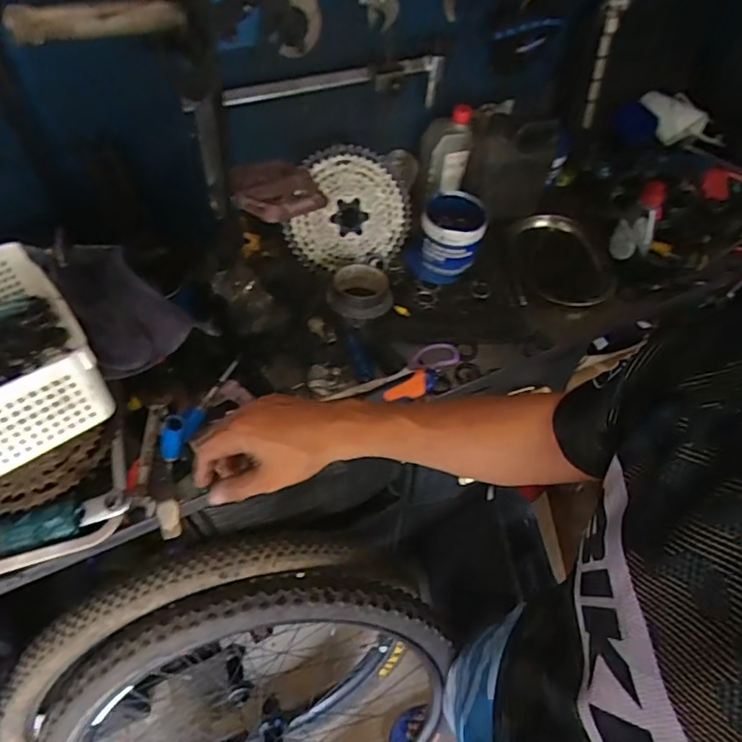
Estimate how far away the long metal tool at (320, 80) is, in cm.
80.1
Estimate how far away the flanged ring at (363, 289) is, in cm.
84.1
